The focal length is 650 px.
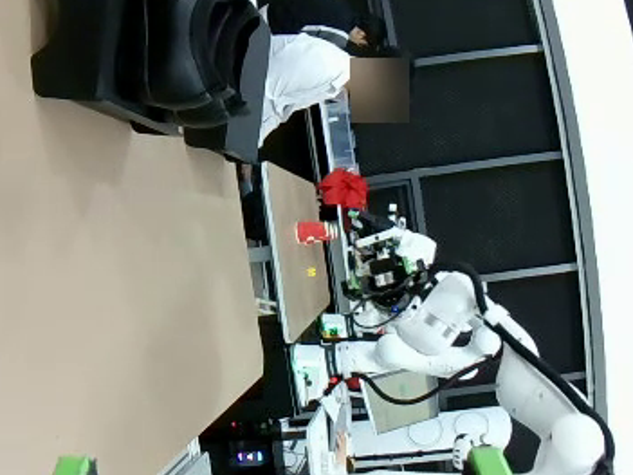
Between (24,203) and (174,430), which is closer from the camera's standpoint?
(24,203)

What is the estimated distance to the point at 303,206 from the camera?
2790 millimetres

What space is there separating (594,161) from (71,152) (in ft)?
15.010

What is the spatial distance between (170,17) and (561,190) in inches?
189.20

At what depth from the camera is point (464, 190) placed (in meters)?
5.116

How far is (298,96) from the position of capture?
9.294ft

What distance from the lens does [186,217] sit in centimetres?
91.4

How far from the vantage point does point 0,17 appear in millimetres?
488

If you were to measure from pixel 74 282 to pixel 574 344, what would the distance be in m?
4.953

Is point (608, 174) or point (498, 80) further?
point (498, 80)

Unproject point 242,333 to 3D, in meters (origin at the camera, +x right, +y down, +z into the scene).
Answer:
(-0.127, 0.164, 1.115)

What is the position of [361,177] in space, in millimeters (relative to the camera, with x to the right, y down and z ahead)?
(343, -453, 4934)

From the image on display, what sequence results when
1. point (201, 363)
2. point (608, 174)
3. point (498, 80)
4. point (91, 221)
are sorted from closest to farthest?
point (91, 221), point (201, 363), point (608, 174), point (498, 80)

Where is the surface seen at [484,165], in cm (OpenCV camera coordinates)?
(132.4, -57.9, 503.7)

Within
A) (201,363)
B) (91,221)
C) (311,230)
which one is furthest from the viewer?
(311,230)

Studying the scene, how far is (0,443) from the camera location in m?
0.411

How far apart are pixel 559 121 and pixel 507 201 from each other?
75.6 cm

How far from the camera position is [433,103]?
202.70 inches

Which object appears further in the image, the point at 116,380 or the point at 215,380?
the point at 215,380

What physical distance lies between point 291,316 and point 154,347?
5.062ft

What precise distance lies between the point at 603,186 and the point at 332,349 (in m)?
3.129

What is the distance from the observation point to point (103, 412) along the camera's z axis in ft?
1.895

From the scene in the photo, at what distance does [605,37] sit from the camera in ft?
14.725
